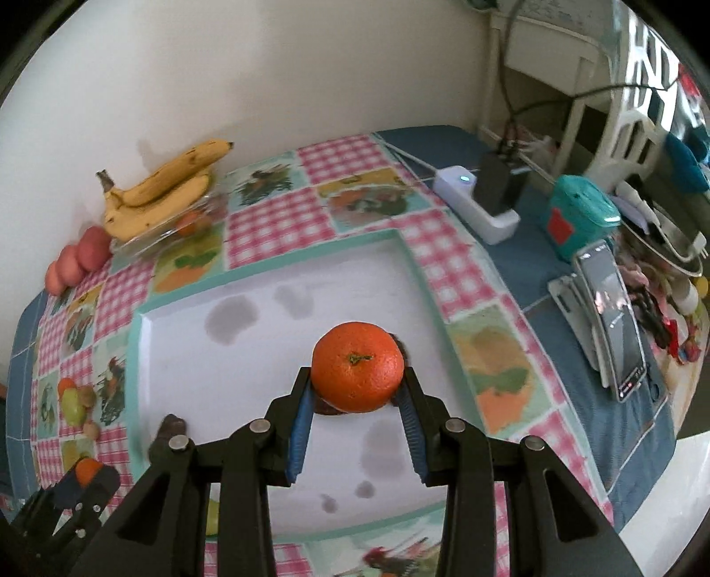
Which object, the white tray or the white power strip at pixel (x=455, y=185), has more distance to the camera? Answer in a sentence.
Comparing the white power strip at pixel (x=455, y=185) and the white tray, the more distant object is the white power strip.
